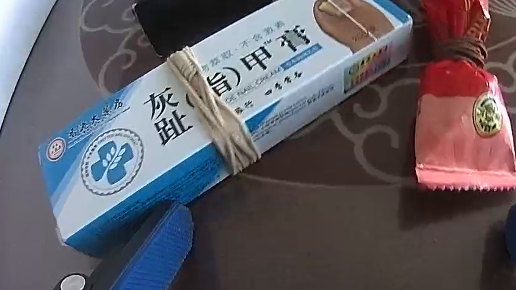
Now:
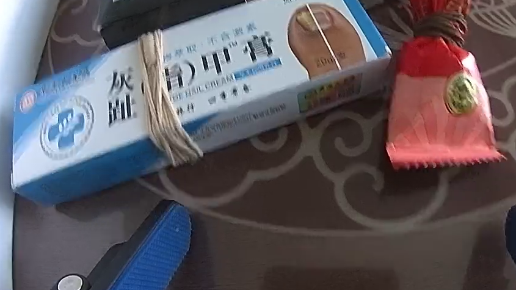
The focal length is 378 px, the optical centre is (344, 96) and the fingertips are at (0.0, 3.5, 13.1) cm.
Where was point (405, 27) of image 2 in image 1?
[417, 12]
